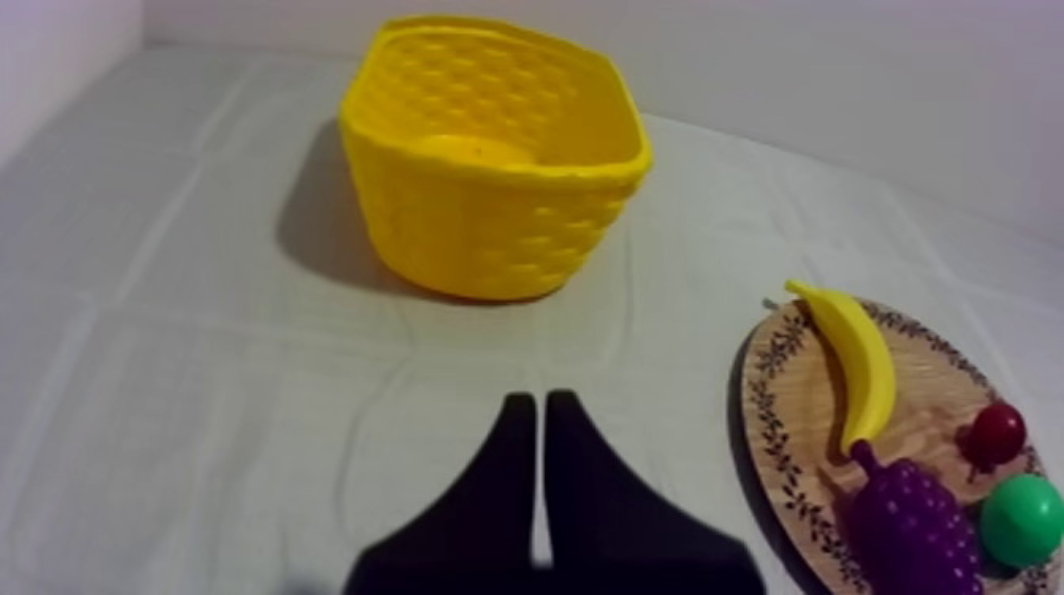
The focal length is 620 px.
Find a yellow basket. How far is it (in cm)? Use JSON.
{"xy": [496, 146], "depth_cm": 53.7}
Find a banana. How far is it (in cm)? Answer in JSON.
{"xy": [844, 323], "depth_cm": 41.8}
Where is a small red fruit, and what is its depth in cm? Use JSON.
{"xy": [995, 437], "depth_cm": 36.5}
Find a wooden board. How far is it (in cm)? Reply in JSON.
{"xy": [792, 372], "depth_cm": 40.8}
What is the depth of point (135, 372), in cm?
30.4
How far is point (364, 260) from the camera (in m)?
0.418
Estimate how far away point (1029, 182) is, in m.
0.706
